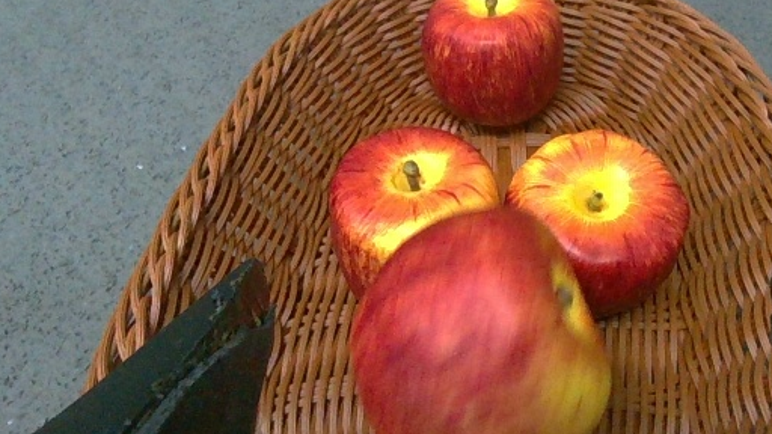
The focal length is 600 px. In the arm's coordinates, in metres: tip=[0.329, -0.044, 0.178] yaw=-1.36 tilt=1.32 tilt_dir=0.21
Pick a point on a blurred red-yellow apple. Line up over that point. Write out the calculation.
Blurred red-yellow apple: pixel (477, 347)
Where the gripper would land: (490, 380)
Error right in the image: about -0.003 m
Error up in the image: about 0.006 m
Image right, in the arm's axes = (cos(yaw), sin(yaw)) = (cos(-1.36), sin(-1.36)) = (0.209, -0.978)
Image up, in the arm's axes = (-sin(yaw), cos(yaw)) = (0.978, 0.209)
Move = error right * image right + error up * image up = -0.003 * (0.209, -0.978) + 0.006 * (0.978, 0.209) = (0.005, 0.004) m
Target = tip + move = (0.329, -0.044) + (0.005, 0.004) = (0.334, -0.040) m
Distance to move = sqrt(0.005^2 + 0.004^2) = 0.006 m
Lined up before moving (within 0.02 m)? 0.006 < 0.02, so yes
